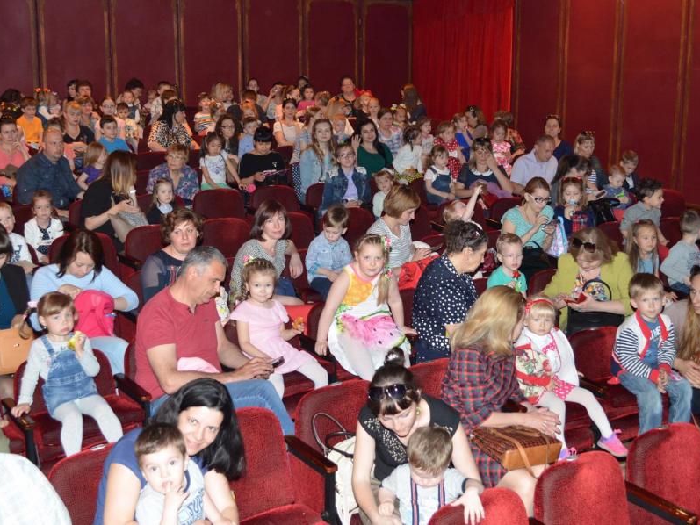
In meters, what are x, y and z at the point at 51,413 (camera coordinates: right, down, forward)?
(-1.37, 0.69, 3.97)

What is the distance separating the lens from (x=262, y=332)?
15.2 feet

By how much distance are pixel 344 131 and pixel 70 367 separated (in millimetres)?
5735

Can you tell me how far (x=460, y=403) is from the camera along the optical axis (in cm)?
368

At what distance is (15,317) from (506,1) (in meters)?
10.4

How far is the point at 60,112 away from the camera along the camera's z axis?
1003cm

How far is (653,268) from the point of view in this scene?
5.94 metres

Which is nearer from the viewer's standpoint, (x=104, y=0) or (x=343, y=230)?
(x=343, y=230)

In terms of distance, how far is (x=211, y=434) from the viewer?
9.53 ft

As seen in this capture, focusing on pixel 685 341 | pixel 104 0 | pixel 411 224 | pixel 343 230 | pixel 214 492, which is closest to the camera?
pixel 214 492

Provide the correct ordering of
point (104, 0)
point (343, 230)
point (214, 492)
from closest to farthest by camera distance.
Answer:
1. point (214, 492)
2. point (343, 230)
3. point (104, 0)

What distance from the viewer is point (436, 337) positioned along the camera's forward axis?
459 cm

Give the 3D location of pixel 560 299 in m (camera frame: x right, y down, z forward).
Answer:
(1.28, 0.23, 5.31)

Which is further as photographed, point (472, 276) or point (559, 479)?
point (472, 276)

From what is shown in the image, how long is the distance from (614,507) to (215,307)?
2.08m

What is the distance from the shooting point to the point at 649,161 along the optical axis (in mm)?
10971

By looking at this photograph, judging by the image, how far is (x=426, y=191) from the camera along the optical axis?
26.3ft

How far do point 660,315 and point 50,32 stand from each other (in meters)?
10.7

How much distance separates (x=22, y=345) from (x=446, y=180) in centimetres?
459

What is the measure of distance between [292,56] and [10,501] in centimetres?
1250

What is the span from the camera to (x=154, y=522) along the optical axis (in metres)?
2.78

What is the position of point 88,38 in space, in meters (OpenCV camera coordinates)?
(-3.93, -3.37, 12.95)

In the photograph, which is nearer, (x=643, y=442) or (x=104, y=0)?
(x=643, y=442)
